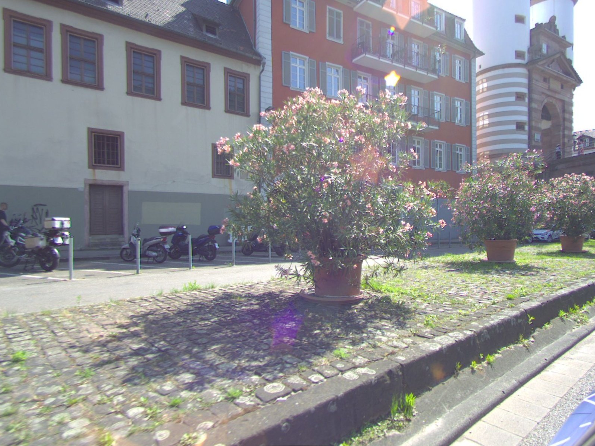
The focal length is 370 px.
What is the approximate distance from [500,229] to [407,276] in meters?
4.03

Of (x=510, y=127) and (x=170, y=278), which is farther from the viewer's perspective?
(x=510, y=127)

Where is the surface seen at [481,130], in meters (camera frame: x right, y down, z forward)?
(17.01, -8.26, 34.03)

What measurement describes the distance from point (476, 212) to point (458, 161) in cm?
2525

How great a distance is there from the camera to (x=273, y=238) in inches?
172

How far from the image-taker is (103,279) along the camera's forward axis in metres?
9.67

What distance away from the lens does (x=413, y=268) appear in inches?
341

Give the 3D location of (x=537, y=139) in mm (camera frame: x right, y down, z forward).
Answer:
(21495, -7181, 32842)

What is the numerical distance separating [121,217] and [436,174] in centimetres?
2255

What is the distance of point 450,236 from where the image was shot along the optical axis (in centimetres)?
2942

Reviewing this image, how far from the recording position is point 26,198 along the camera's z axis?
14.3 metres

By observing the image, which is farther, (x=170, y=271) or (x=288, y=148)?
(x=170, y=271)

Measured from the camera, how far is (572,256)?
1159 centimetres

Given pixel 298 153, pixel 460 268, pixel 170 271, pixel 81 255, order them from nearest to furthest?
1. pixel 298 153
2. pixel 460 268
3. pixel 170 271
4. pixel 81 255

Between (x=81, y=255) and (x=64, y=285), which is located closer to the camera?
(x=64, y=285)

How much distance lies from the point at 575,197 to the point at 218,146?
13.5 m

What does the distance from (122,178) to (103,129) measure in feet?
6.99

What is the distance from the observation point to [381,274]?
7473 millimetres

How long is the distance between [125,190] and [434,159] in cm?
2214

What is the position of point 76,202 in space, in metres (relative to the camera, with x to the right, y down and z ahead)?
(-9.17, -0.84, 15.33)

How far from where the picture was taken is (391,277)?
7236mm

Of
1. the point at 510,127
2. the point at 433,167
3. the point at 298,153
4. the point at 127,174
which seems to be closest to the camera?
the point at 298,153

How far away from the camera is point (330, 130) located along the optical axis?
4.26 m
